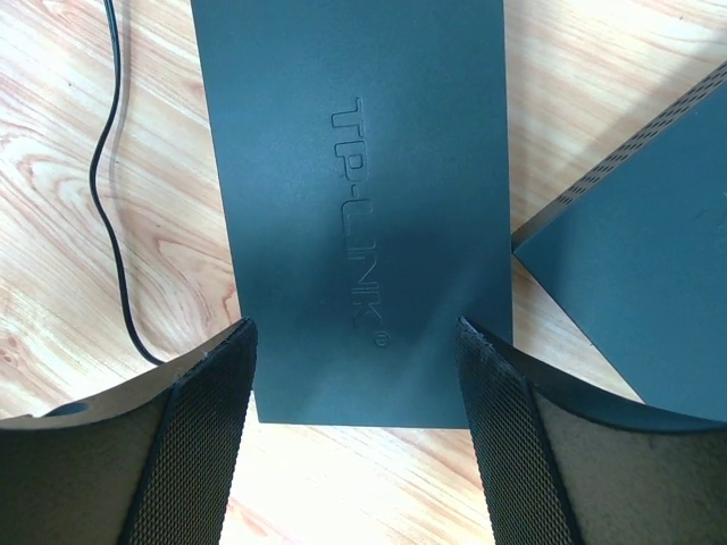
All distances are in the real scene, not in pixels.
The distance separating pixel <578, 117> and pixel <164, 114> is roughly 16.1cm.
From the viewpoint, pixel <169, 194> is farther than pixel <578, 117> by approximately 4.0cm.
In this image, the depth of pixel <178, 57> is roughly 17.5cm.
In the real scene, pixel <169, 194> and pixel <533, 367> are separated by 16.1cm, point to point.
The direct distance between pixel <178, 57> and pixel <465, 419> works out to 17.9cm.
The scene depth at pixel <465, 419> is 15.8cm.
